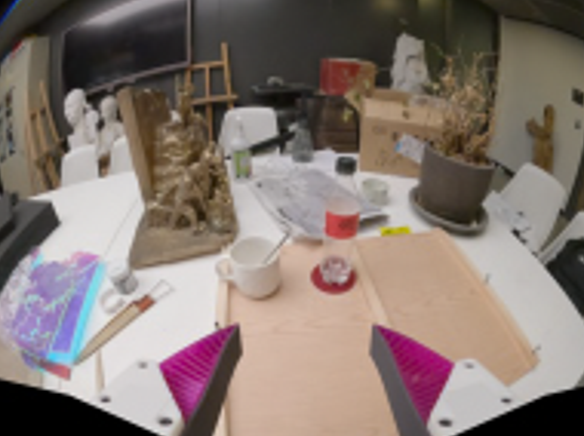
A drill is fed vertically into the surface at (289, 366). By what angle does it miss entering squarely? 1°
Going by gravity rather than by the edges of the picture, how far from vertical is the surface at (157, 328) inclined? 90°
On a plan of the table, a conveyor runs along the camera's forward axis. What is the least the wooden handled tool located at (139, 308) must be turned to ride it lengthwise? 41°
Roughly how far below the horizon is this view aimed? 34°
